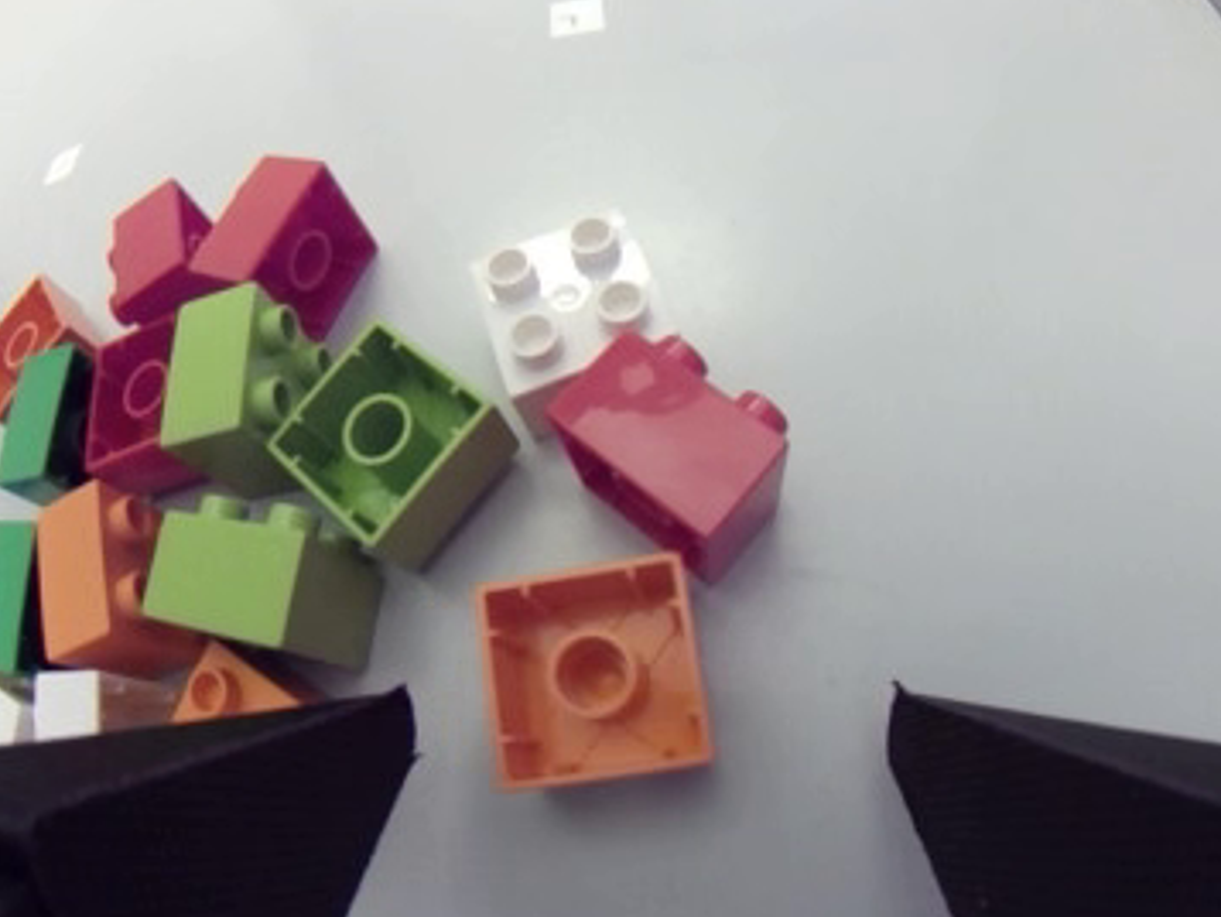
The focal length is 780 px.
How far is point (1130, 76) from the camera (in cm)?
16.6
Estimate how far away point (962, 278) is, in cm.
15.0
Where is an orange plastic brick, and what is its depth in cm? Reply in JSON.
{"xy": [593, 675], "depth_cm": 11.6}
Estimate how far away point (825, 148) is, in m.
0.163
